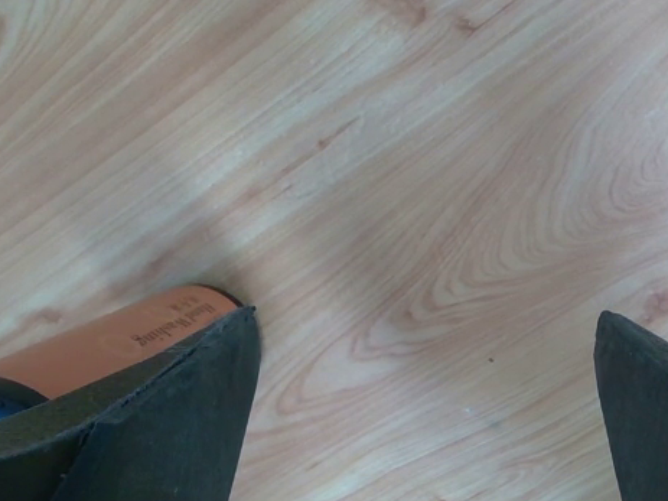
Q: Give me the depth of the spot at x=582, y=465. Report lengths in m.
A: 0.260m
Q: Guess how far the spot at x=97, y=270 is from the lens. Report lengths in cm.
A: 29.7cm
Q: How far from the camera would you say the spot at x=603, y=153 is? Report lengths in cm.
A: 24.3cm
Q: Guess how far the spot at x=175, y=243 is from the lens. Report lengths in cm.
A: 28.8cm
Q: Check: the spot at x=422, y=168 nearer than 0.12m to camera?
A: Nope
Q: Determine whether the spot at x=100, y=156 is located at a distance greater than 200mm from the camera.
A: Yep
